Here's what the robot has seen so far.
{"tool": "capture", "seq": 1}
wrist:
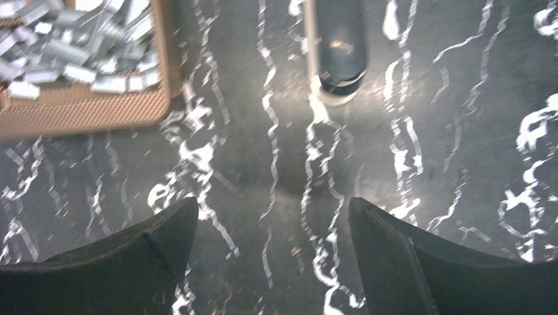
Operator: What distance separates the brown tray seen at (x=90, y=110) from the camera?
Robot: 19.2 centimeters
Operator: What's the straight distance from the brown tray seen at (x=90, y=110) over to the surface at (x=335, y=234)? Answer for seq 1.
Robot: 19.8 centimeters
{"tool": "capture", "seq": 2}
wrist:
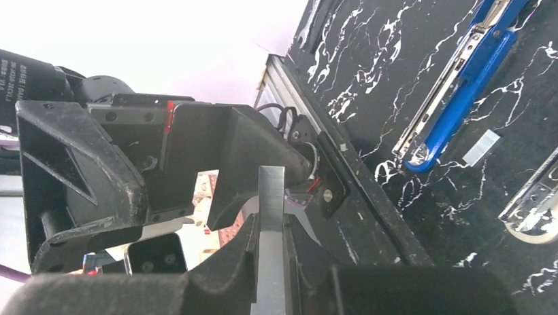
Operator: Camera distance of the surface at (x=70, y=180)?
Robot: 12.4 centimeters
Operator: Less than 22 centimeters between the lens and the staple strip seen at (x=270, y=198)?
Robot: yes
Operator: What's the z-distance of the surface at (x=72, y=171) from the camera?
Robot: 12.8 centimeters
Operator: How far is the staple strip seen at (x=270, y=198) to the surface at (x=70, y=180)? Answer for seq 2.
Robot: 8.7 centimeters
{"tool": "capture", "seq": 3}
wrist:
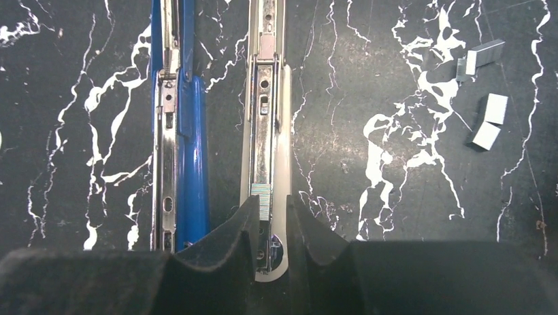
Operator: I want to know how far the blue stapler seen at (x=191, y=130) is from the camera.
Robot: 20.9 centimeters
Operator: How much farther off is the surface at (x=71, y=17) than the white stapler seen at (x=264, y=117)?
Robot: 4.7 centimeters
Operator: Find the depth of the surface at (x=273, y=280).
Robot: 20.4 centimeters
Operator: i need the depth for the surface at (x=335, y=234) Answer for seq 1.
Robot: 23.5 centimeters
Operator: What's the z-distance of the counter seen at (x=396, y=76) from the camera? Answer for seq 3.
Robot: 21.1 centimeters
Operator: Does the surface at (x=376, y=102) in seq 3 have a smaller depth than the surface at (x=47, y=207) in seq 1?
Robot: yes
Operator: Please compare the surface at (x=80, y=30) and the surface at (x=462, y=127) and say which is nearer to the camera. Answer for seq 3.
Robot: the surface at (x=462, y=127)
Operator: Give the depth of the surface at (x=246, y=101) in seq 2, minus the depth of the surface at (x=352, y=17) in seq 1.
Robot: 60.9 centimeters
